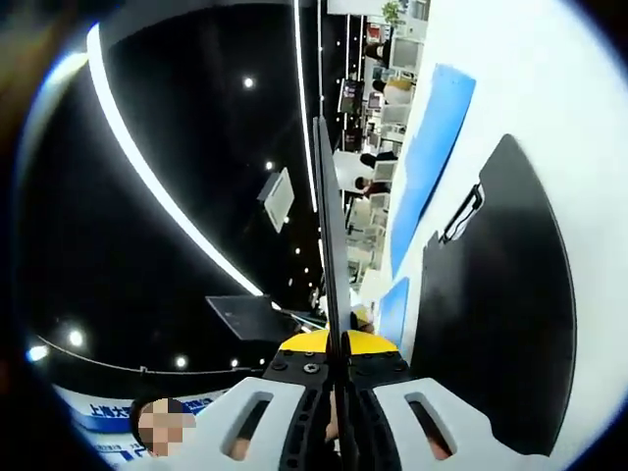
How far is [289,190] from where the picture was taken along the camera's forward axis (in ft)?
14.679

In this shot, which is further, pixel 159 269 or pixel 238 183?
pixel 238 183

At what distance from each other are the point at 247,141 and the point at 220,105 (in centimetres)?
90.3

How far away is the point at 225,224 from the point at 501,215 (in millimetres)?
3419

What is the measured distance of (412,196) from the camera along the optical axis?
49.1 cm

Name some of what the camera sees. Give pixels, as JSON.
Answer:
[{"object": "table", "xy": [595, 294]}]

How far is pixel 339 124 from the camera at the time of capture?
228.73 inches

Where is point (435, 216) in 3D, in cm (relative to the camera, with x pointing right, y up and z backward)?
(17.4, 4.0, -32.7)

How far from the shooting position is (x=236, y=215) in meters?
3.237

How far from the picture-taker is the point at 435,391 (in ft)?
0.178

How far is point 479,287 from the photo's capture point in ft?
0.464

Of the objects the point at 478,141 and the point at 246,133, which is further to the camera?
the point at 246,133

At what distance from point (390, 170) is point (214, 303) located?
3.026 meters

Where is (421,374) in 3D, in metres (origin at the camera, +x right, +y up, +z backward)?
(0.105, -0.163, -0.195)

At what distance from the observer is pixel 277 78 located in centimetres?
297.9

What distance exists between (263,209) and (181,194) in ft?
6.416

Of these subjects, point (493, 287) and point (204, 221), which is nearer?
point (493, 287)

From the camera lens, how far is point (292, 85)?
139.59 inches
